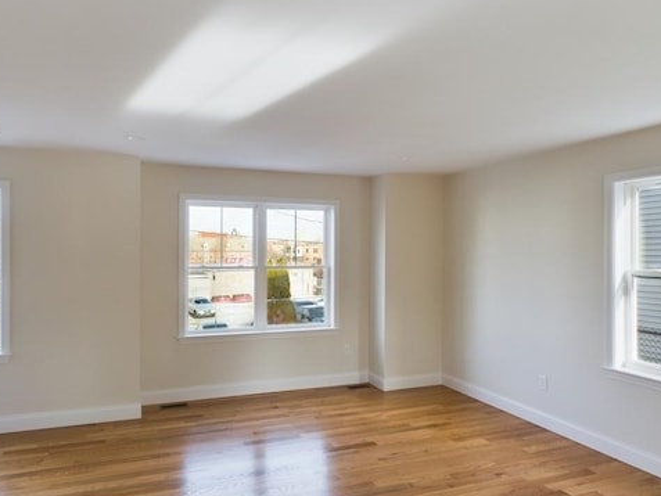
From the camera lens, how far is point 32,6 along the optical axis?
163 cm

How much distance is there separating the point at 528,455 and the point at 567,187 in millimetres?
2115

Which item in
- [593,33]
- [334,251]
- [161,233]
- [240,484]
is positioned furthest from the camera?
[334,251]

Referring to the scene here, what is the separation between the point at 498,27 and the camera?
1.90 m

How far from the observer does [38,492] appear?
112 inches

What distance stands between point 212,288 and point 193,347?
0.62 meters

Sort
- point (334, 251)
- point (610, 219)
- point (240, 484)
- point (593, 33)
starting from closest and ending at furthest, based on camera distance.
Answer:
point (593, 33) → point (240, 484) → point (610, 219) → point (334, 251)

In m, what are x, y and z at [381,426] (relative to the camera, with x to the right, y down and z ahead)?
(0.43, 1.54, 4.23)

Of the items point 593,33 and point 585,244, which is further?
point 585,244

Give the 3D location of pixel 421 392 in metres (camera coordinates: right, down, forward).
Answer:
(0.96, 1.55, 5.27)

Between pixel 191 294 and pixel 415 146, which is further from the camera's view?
pixel 191 294

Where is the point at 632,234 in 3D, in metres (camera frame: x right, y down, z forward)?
(2.21, -0.09, 3.77)

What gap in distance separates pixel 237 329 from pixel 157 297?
0.92 meters

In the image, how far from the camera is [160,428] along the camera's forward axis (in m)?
3.99

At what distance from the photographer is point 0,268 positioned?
3.80m

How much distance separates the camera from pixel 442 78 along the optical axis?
2.44m

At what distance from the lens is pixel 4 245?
12.5 ft

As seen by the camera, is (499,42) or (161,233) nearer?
(499,42)

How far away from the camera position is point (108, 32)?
1848 mm

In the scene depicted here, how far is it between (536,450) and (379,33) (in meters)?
3.33

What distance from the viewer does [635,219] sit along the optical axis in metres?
3.77

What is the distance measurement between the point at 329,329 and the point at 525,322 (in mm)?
2005

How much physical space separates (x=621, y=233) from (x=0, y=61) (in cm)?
407
